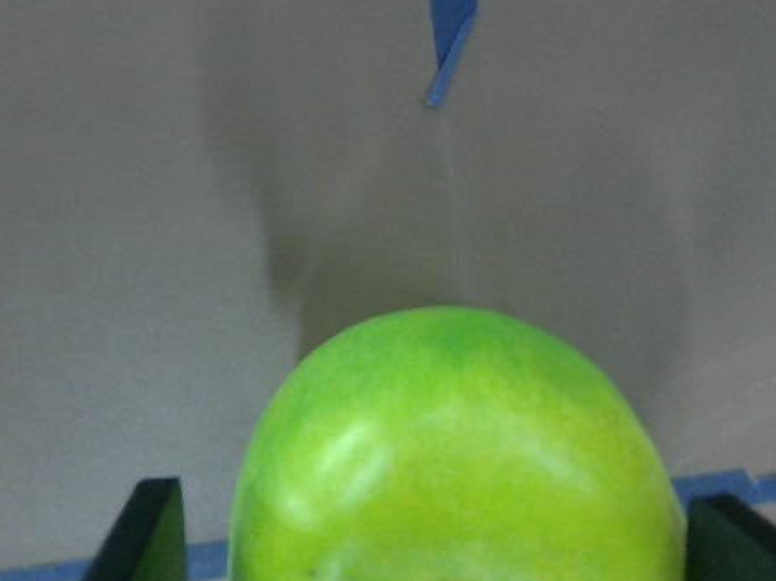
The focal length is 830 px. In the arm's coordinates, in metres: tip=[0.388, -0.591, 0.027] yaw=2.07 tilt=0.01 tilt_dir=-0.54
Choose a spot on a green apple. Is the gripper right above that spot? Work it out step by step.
Green apple: at (446, 469)
Where the gripper would land: (429, 492)
Gap right in the image ≈ 0.001 m
Gap up in the image ≈ 0.013 m
Image right, in the arm's axes = (cos(yaw), sin(yaw)) = (cos(2.07), sin(2.07)) = (-0.479, 0.878)
Image up, in the arm's axes = (-sin(yaw), cos(yaw)) = (-0.878, -0.479)
Move = gap right * image right + gap up * image up = 0.001 * (-0.479, 0.878) + 0.013 * (-0.878, -0.479) = (-0.012, -0.005) m
New position = tip + move = (0.388, -0.591) + (-0.012, -0.005) = (0.376, -0.596) m
Distance to move = sqrt((-0.012)^2 + (-0.005)^2) = 0.013 m
Lined up (within 0.02 m)? 0.013 < 0.02, so yes
